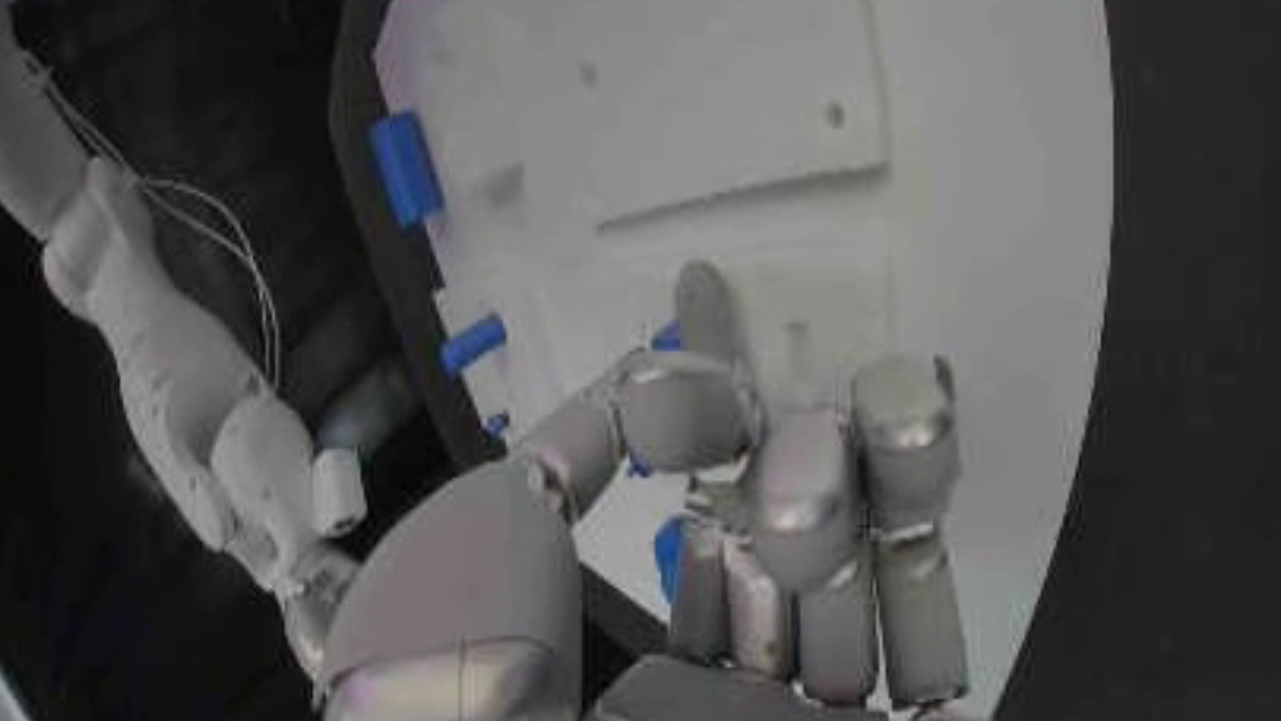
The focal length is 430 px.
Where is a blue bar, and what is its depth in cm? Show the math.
Pixel: (400, 143)
Edge pixels: (390, 119), (422, 215)
Size in pixels = √((422 - 390)² + (215 - 119)²) = 101 px
Physical size ≈ 5.7 cm
Distance = focal length × physical size / size in pixels = 430 × 5.7 / 101 = 24.3 cm
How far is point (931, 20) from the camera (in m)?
0.069
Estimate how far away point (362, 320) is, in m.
0.952
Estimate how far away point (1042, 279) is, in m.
0.075
